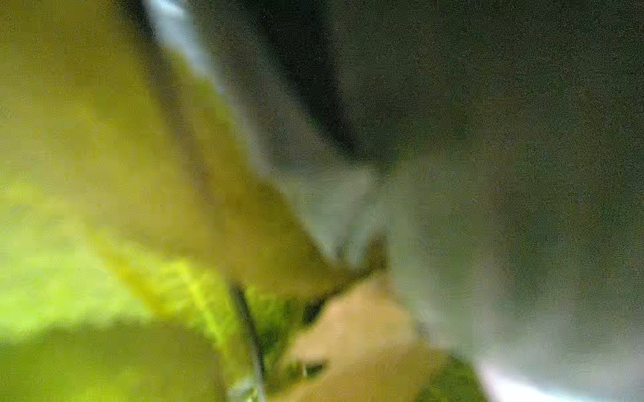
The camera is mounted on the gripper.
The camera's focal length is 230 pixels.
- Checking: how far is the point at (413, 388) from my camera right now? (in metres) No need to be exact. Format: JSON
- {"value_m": 0.06}
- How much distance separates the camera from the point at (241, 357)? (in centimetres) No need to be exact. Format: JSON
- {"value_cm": 7}
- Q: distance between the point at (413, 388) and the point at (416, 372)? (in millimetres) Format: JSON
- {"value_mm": 37}
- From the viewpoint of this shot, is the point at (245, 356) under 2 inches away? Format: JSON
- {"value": false}
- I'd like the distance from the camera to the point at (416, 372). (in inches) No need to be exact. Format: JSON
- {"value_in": 3}
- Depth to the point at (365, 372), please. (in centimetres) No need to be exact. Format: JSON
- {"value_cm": 8}
